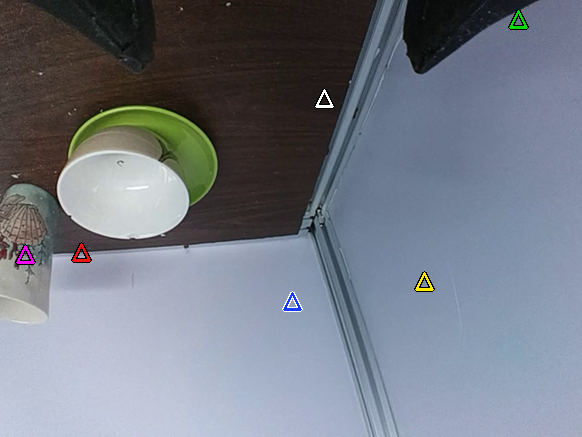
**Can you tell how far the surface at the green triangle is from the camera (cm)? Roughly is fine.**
13

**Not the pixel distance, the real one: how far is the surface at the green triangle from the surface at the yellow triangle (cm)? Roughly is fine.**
25

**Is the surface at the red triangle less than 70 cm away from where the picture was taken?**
yes

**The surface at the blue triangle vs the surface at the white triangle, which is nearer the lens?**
surface at the white triangle

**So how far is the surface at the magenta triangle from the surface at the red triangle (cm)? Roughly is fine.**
20

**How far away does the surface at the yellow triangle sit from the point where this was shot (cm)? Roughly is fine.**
28

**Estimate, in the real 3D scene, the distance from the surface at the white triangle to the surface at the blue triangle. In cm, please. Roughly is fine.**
30

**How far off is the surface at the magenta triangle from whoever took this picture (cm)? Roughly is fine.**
22

